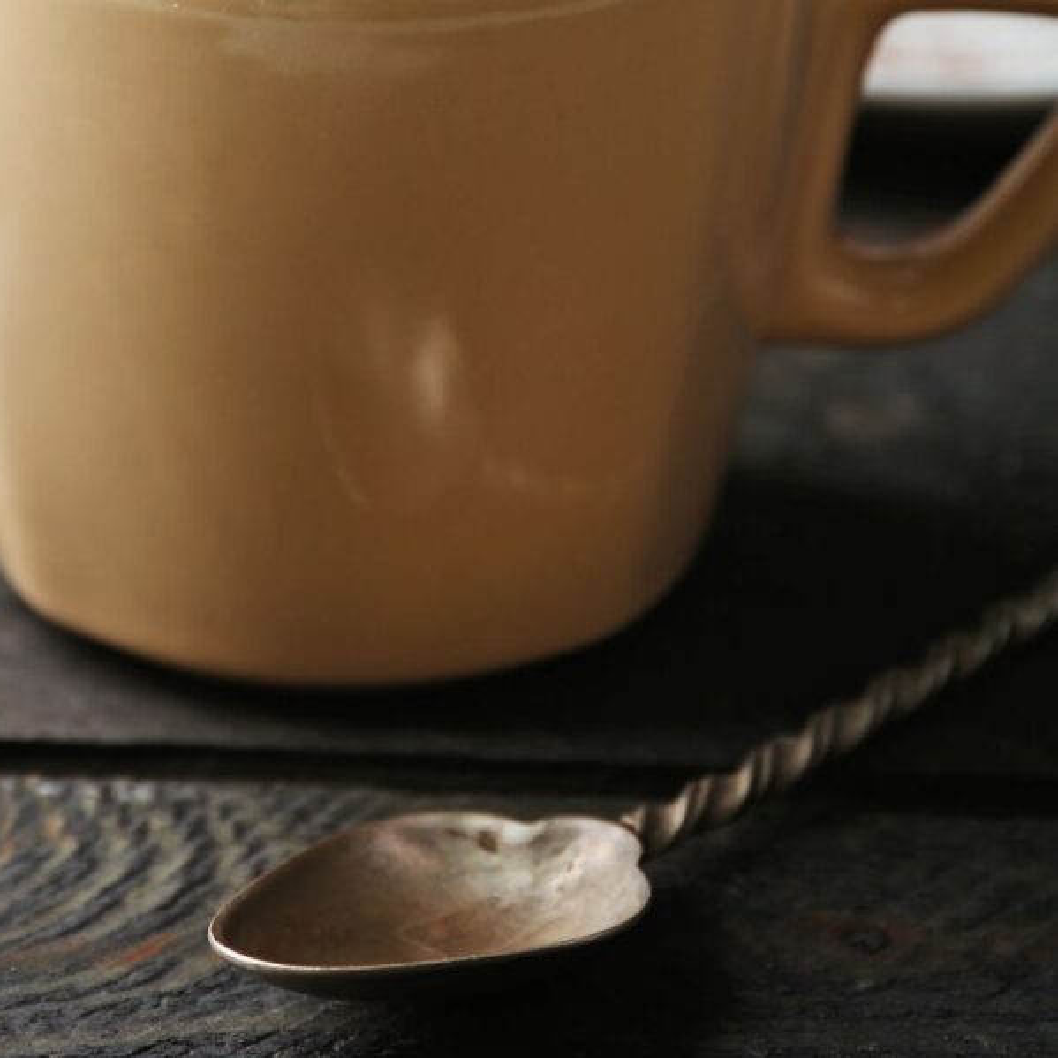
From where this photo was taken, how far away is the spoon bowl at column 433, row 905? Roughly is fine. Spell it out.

twenty-seven centimetres

